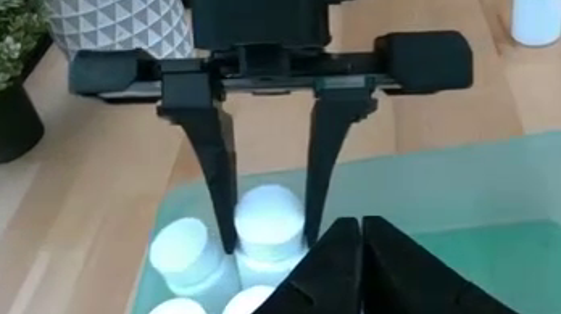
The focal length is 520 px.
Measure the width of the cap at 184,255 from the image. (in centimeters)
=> 3.2 centimeters.
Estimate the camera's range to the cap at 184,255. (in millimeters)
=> 281 millimeters.
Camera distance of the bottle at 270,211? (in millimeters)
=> 256 millimeters.
